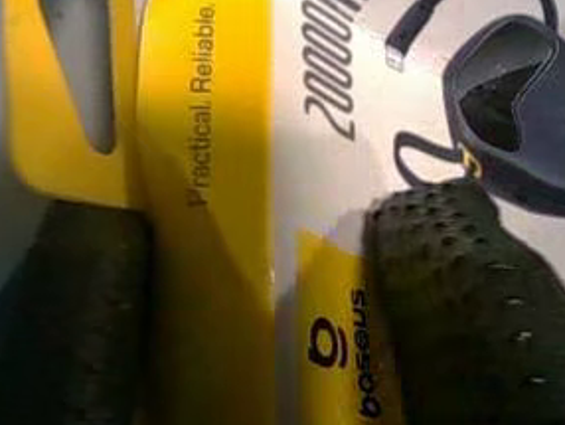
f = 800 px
### how far away is the flattened yellow-and-white cardboard power-bank box @ (409,34) from the camera in this shot
Give it in meters. Just the number.
0.128

### Could you estimate how far the surface at (275,392) is from the camera? Give it in meters. Just the number.
0.088

### Is the surface at (297,129) more than 0.15 m from where the picture was taken?
No

### Distance between the flattened yellow-and-white cardboard power-bank box @ (409,34) and the surface at (74,149) please
Give it in meters. Just the number.
0.061

### What's the distance to the surface at (196,412) from the camera position? Give it in meters. Just the number.
0.088

### For the surface at (562,180) and the surface at (433,186), whose distance to the camera is larger?
surface at (562,180)

### What's the as-the-crow-flies distance from the surface at (433,186) to the surface at (275,392)? Give it in meters. Just the number.
0.031

